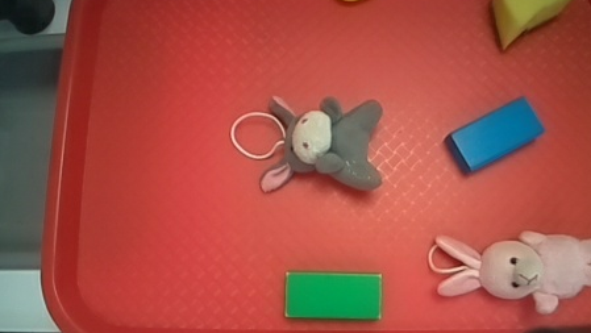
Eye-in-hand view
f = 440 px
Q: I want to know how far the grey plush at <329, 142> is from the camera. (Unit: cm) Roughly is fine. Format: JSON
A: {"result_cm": 27}
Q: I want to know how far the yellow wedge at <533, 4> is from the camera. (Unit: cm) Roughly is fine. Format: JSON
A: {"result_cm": 29}
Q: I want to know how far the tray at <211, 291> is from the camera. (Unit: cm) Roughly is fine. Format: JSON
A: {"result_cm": 29}
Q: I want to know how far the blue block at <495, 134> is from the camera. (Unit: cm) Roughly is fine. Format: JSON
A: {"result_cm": 29}
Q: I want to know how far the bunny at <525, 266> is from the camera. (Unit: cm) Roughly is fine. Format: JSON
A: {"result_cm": 26}
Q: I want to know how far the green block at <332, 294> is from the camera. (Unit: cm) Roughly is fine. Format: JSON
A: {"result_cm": 28}
